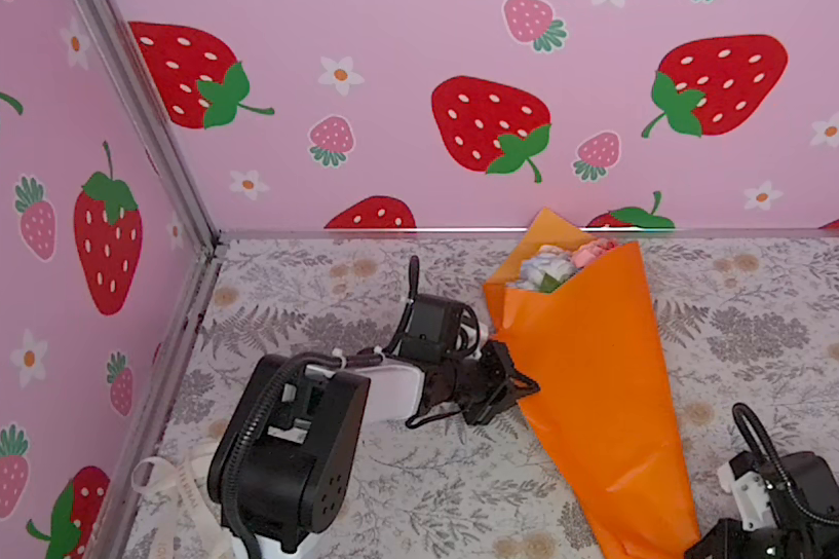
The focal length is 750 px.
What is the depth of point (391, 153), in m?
1.167
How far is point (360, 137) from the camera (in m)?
1.138
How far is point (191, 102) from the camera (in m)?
1.080
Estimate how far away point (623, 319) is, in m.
1.084
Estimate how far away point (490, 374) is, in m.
0.943
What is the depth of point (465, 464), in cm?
97.9
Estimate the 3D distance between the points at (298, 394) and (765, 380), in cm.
68.8
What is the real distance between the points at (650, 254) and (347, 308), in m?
0.488
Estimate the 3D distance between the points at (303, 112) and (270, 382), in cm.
62.5
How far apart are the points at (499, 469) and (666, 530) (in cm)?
22.4
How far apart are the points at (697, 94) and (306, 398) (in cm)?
74.0
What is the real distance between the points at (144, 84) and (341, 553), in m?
0.687
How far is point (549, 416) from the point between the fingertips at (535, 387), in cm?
5.4
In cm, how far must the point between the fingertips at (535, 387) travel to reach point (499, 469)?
12.2
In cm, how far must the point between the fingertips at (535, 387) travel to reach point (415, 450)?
18.1
